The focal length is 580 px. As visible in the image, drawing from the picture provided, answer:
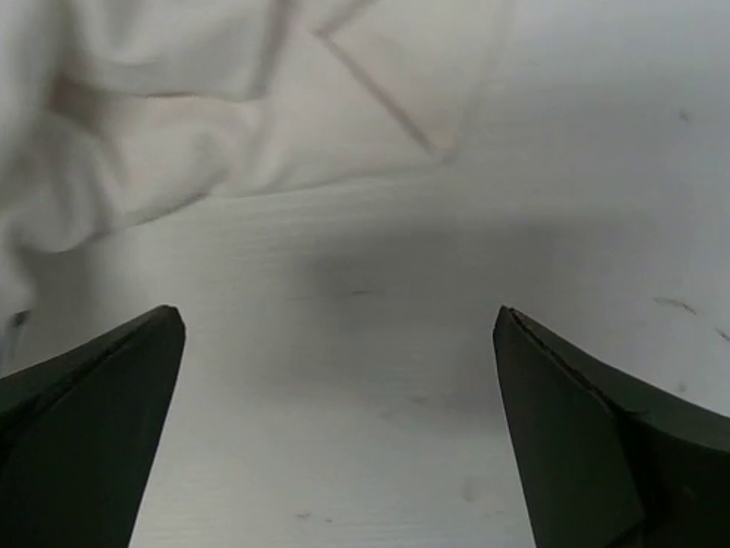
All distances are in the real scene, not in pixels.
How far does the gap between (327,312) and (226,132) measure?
7.7cm

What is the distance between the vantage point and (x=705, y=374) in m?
0.218

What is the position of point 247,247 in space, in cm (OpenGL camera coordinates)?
(-4.5, 1.0, -22.0)

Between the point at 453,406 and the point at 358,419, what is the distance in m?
0.040

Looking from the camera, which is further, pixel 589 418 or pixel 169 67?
pixel 169 67

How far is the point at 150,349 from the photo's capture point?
0.422 feet

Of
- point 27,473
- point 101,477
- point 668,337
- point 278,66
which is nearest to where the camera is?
point 27,473

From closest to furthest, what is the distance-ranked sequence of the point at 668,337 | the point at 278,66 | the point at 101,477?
the point at 101,477, the point at 278,66, the point at 668,337

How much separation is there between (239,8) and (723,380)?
0.219m

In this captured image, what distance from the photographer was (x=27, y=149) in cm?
19.0

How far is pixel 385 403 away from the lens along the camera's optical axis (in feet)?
0.794

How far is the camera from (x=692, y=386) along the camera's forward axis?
0.221 meters

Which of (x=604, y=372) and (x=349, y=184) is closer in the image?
(x=604, y=372)

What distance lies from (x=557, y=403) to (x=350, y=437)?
158 millimetres

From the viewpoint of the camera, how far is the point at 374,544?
0.907ft

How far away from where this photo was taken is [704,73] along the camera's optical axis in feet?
0.580

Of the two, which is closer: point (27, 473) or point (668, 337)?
point (27, 473)

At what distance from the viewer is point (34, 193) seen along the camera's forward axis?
20.4 centimetres

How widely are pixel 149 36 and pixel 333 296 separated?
111mm

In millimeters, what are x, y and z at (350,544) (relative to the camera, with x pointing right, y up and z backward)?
(-7, -128, -278)

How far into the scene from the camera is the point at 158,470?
27.4 centimetres

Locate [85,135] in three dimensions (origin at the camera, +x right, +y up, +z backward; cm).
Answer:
(-10.2, 5.0, -20.9)

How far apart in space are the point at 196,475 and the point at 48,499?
197 mm
